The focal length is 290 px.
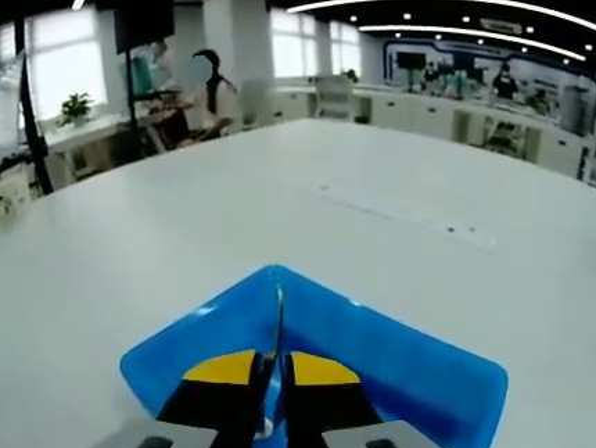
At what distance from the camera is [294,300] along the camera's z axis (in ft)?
0.623

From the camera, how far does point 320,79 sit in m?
2.816

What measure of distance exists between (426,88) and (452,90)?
0.522 meters

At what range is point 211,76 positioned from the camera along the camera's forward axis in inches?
72.44

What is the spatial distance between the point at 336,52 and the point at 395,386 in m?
6.370

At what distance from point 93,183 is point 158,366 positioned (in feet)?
1.826

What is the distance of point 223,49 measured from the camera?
11.937 ft

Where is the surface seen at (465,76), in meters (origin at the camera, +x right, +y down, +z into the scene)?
(3.171, -2.642, 4.305)

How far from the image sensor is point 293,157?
0.607 metres

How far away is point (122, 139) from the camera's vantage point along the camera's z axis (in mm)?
2143

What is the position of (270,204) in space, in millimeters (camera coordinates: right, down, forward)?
(-37, -27, 407)

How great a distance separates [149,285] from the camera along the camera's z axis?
0.829 feet

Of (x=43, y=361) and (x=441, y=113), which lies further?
(x=441, y=113)

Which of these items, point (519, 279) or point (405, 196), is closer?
point (519, 279)

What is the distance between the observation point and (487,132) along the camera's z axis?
11.137ft

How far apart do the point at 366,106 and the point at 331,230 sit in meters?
2.719

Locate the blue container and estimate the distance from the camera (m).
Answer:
(391, 362), 0.153 m

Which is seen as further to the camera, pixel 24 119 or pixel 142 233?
pixel 24 119
